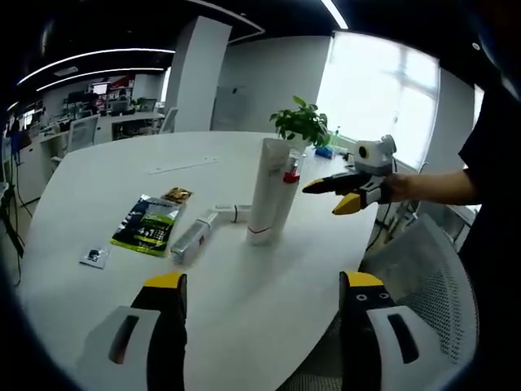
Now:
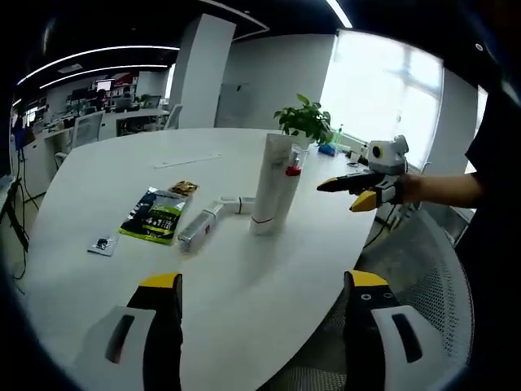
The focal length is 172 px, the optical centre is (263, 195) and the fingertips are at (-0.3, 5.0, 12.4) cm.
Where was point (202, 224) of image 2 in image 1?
[196, 235]
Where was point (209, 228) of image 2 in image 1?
[203, 239]
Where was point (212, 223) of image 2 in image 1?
[207, 233]
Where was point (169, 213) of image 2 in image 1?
[162, 222]
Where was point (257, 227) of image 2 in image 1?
[254, 237]
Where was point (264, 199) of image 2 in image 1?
[260, 208]
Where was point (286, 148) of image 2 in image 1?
[283, 154]
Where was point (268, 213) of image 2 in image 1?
[265, 221]
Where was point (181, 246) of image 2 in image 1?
[174, 258]
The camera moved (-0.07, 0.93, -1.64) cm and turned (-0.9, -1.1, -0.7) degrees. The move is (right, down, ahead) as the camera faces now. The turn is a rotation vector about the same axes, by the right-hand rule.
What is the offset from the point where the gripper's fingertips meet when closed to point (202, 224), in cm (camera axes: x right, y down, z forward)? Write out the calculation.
Match in image 1: (196, 235)
Lens distortion: small
With the camera's turn undone = (196, 235) rotated by (0.9, 1.1, 0.7) degrees = (200, 231)
Shift in y = 231 - 224 = 7 px, too small to triangulate
Depth ≈ 27.7 cm
Right of the camera ≈ -10.4 cm
Down from the camera ≈ 5.0 cm
From the fingertips = (right, down, depth) - fingertips = (-10.4, 5.0, 27.7) - (-0.3, 5.0, 12.4) = (-10.1, 0.0, 15.3) cm
Would closing now pinch that exact spot? no
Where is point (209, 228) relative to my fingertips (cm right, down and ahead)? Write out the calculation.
Match in image 1: (203, 239)
Lens distortion: small
With the camera's turn undone = (203, 239) rotated by (0.9, 1.1, 0.7) degrees = (206, 235)
Shift in y = 235 - 228 = 7 px, too small to triangulate
Depth ≈ 29.8 cm
Right of the camera ≈ -9.8 cm
Down from the camera ≈ 6.0 cm
From the fingertips = (right, down, depth) - fingertips = (-9.8, 6.0, 29.8) - (-0.3, 5.0, 12.4) = (-9.5, 1.0, 17.4) cm
Would closing now pinch that exact spot? no
